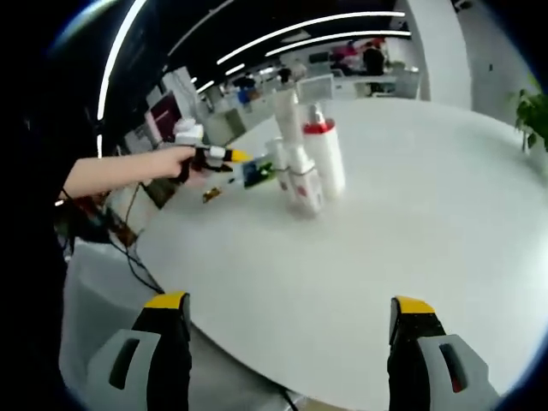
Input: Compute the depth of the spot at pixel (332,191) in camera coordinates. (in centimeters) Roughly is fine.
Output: 28
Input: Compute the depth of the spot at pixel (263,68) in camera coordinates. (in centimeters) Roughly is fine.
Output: 313
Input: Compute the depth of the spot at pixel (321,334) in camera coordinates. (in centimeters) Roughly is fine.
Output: 16
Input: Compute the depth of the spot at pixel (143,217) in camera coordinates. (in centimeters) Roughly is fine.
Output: 145
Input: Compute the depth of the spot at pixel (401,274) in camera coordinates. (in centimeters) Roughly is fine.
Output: 17
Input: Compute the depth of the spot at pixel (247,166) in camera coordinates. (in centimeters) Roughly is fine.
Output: 50
